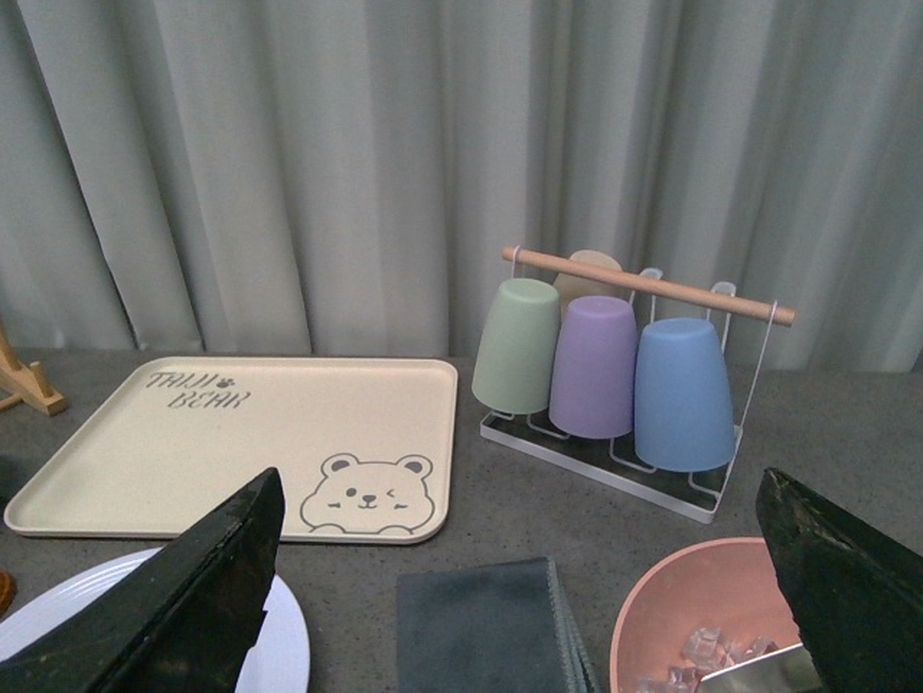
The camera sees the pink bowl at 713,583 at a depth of 34.0 cm.
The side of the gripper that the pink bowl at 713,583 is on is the right.
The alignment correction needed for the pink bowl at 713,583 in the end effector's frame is 14.1 cm right and 22.0 cm down.
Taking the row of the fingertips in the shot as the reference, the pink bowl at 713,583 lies below it.
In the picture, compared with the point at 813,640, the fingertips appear higher.
